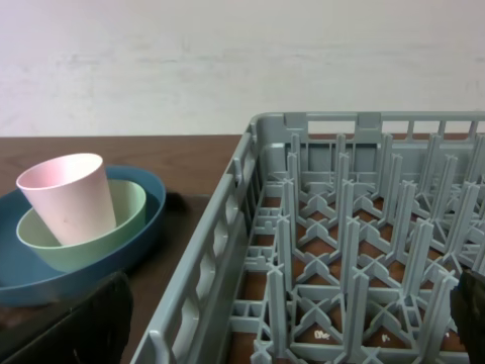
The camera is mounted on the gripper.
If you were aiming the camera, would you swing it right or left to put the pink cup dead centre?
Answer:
left
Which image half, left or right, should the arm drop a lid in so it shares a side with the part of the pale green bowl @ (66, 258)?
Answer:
left
